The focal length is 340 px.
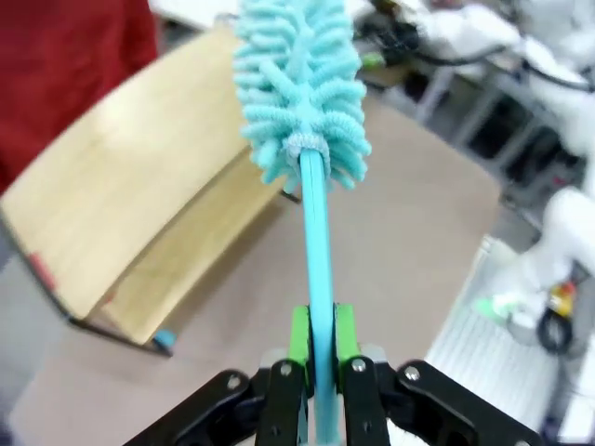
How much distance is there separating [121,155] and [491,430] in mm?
374

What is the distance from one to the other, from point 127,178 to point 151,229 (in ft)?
0.221

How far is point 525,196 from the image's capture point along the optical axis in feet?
5.881

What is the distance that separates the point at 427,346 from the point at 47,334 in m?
1.683

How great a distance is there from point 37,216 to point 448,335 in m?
0.858

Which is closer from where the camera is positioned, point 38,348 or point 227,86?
point 227,86

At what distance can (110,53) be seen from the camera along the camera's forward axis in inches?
18.31

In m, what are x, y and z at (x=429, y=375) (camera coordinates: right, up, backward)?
(0.040, -0.046, -0.094)

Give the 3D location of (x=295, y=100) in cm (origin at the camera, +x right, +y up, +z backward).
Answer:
(-0.3, 5.3, -13.3)

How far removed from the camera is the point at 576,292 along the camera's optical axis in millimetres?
835

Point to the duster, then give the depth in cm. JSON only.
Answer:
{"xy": [299, 84], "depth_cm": 13.6}

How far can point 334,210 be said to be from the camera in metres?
0.714

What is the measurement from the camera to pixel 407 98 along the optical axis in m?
2.097

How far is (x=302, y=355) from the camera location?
0.372 ft

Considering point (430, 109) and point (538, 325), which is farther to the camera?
point (430, 109)

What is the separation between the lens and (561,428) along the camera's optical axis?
0.584 m

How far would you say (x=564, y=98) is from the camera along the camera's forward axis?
576mm

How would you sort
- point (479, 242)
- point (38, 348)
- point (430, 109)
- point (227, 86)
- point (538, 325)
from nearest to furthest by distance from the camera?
1. point (227, 86)
2. point (479, 242)
3. point (538, 325)
4. point (38, 348)
5. point (430, 109)
